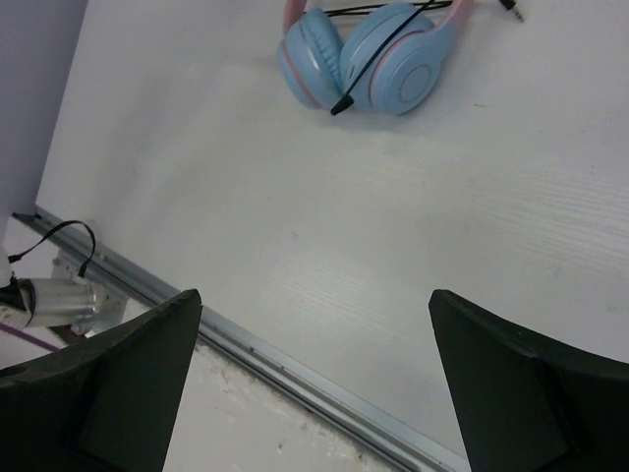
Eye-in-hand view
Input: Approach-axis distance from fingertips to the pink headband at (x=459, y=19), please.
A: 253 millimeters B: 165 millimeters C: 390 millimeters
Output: A
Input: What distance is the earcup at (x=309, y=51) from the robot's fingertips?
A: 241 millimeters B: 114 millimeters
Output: A
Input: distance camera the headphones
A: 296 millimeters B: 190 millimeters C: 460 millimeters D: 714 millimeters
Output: A
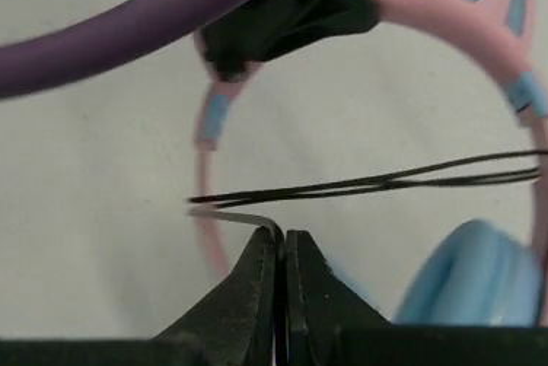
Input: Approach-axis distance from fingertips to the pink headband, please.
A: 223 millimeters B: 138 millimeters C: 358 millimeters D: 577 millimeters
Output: B
